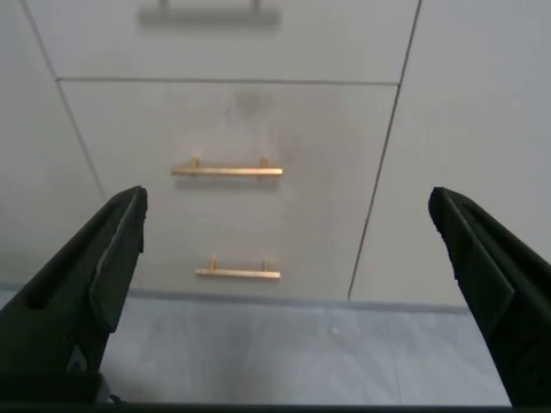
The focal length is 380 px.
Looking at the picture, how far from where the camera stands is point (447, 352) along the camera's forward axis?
78.6 cm

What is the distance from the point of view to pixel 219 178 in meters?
0.576

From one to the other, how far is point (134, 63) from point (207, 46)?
0.091m

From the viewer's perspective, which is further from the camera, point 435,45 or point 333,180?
point 333,180

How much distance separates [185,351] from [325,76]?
62.6 cm

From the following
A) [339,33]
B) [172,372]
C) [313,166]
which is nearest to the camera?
[339,33]

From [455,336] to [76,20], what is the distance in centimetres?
87.2

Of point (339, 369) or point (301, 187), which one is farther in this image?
point (339, 369)

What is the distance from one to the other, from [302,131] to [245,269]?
342mm

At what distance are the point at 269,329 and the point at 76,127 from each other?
1.821 ft

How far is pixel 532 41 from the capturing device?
1.411 ft

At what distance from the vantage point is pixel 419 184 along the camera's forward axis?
1.938ft

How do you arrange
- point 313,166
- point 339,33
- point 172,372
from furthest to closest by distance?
point 172,372 → point 313,166 → point 339,33

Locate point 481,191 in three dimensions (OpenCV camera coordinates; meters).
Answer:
(0.324, -0.024, 0.597)

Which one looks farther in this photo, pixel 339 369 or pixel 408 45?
pixel 339 369

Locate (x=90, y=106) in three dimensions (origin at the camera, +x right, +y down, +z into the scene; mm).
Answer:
(-243, -132, 482)

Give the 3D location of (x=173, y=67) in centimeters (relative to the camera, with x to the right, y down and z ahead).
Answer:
(-12.2, -16.8, 44.5)

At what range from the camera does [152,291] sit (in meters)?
0.848

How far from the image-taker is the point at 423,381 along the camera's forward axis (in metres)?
0.754

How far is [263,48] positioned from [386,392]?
674 millimetres

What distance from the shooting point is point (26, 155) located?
542 millimetres

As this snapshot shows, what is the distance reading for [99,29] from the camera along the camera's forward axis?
0.412 meters

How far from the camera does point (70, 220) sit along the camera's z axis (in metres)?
0.650
